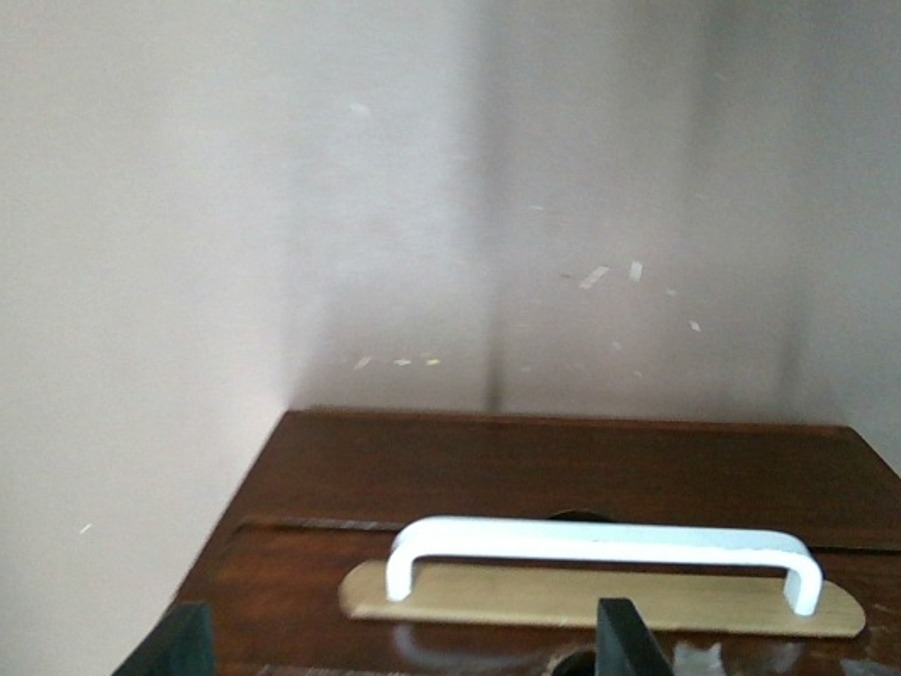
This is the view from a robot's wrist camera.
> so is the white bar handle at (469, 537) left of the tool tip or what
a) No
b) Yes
a) No
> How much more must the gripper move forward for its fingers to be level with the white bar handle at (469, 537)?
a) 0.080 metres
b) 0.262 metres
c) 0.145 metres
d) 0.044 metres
a) 0.080 metres
